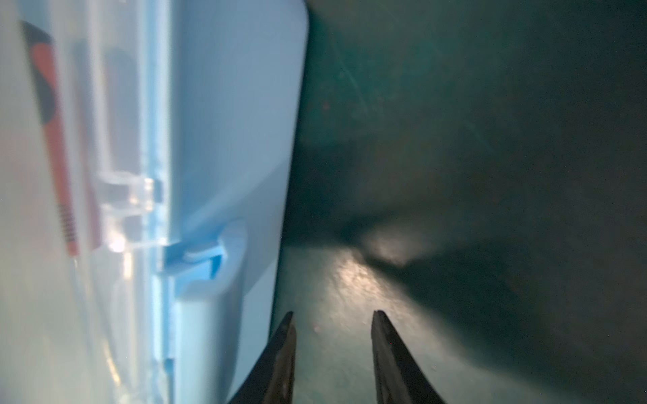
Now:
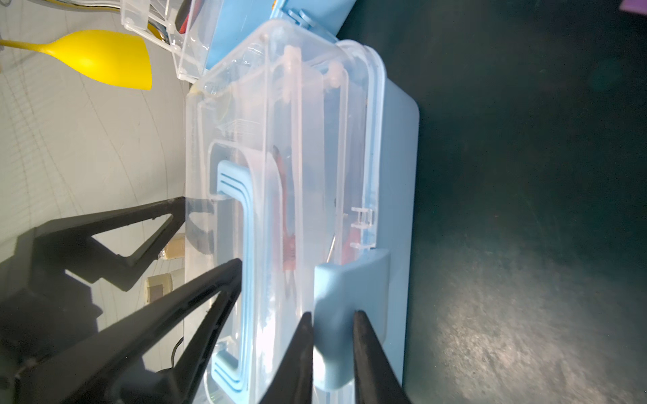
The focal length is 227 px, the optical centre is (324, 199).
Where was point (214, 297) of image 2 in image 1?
out of view
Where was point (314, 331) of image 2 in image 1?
moved
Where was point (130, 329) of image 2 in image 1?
moved
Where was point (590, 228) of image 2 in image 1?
[403, 92]
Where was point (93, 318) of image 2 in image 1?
out of view
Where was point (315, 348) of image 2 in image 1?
moved
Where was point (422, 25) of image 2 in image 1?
out of view
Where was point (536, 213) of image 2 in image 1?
[358, 89]
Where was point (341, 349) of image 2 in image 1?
moved
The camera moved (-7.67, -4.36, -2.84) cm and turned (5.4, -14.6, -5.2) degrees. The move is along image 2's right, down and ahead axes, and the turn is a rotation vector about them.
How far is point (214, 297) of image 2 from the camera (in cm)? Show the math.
Match in image 1: out of view, so can't triangulate
Depth: about 13.1 cm
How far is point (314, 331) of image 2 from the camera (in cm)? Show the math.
Match in image 1: it moved, so can't triangulate
Depth: about 8.7 cm
